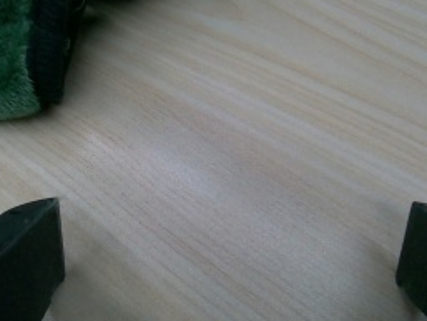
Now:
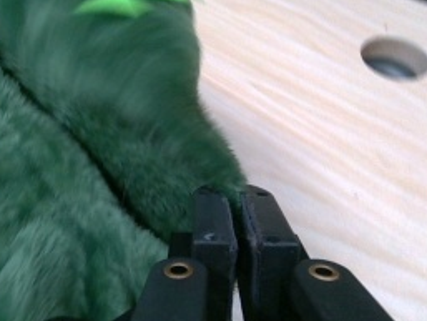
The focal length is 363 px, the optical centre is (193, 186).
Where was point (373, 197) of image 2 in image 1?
out of view
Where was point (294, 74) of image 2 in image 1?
out of view
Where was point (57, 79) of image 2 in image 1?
out of view
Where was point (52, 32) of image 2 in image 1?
out of view
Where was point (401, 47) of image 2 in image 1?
out of view
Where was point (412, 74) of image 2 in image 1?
out of view
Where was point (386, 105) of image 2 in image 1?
out of view
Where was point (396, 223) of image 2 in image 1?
out of view
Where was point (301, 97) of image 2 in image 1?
out of view
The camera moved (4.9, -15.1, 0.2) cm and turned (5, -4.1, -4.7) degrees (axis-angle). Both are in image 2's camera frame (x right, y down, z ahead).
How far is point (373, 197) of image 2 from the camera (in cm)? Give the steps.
Same point in image 1: out of view, so can't triangulate
Depth by eye ≈ 20.4 cm
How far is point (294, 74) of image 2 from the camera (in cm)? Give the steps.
Same point in image 1: out of view, so can't triangulate
Depth by eye ≈ 26.0 cm
